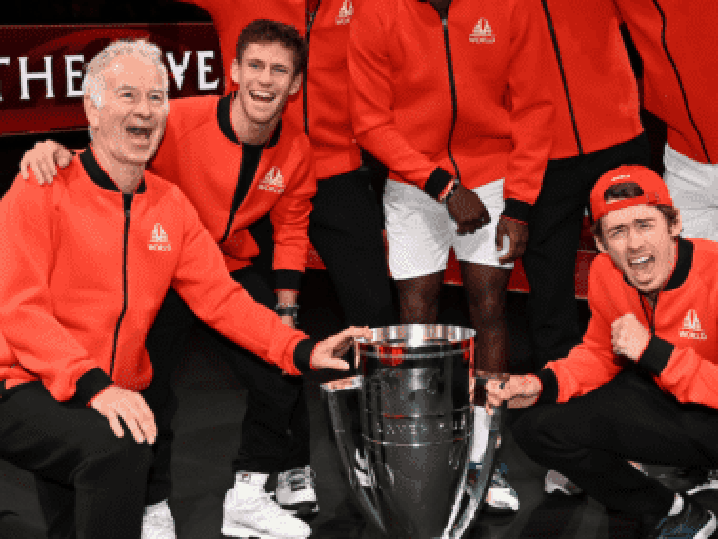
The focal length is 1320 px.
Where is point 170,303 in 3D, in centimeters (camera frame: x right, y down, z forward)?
(-54, 9, 384)

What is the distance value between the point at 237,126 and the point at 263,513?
3.70ft

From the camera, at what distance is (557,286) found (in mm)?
4302

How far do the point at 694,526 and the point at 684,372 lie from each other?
0.61m

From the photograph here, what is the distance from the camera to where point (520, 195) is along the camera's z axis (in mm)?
4222

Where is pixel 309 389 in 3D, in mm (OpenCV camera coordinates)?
(-199, 488, 5499)

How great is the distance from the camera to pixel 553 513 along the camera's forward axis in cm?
407

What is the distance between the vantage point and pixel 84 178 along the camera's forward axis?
330 centimetres

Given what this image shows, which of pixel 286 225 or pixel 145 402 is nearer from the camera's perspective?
pixel 145 402

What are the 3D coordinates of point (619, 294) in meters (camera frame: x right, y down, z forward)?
(0.71, 0.07, 3.58)

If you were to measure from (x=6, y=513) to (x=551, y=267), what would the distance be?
184 cm

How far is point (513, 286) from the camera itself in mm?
7655

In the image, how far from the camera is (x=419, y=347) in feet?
10.7

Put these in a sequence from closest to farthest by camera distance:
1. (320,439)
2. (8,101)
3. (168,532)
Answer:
(168,532) < (320,439) < (8,101)

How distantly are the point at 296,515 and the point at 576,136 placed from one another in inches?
58.7

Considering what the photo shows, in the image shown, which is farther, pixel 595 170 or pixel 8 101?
pixel 8 101

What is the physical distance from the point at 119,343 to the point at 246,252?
0.78m

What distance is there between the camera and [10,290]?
3.17 meters

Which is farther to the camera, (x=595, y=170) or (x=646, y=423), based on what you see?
(x=595, y=170)

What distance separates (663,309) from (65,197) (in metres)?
1.56

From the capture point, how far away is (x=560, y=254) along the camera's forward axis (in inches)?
170

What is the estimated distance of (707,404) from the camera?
10.8ft

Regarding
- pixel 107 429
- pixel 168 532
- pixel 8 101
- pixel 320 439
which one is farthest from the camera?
pixel 8 101
